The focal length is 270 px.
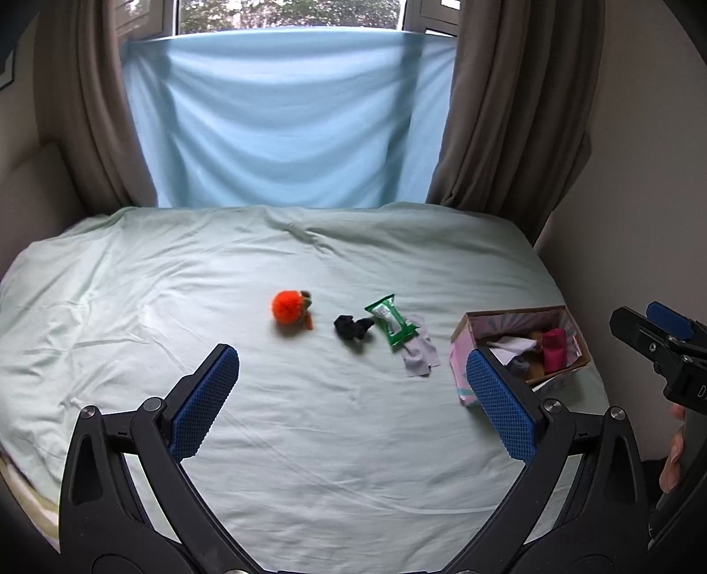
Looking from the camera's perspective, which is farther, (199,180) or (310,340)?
(199,180)

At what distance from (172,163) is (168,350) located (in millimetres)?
837

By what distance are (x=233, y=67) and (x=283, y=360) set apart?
94.4 centimetres

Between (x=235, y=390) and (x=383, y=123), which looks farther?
(x=383, y=123)

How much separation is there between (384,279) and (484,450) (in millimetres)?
474

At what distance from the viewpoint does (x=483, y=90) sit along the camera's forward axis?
601 millimetres

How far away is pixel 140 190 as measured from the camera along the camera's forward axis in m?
0.83

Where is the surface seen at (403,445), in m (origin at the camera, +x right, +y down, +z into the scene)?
(0.090, 0.314, 0.417)

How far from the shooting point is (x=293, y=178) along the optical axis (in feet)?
3.36

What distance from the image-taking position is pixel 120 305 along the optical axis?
21.04 inches

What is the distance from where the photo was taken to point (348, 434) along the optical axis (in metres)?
0.43

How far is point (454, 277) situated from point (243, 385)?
581mm

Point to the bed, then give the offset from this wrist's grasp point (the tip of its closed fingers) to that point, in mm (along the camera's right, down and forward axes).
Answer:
(354, 441), offset (1, 267, 287)

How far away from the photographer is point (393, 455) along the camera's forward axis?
403 mm

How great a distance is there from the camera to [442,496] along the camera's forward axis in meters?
0.34

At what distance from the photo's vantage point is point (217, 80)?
2.299 ft

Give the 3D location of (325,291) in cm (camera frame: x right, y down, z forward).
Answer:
(-6.7, 4.6, 65.2)
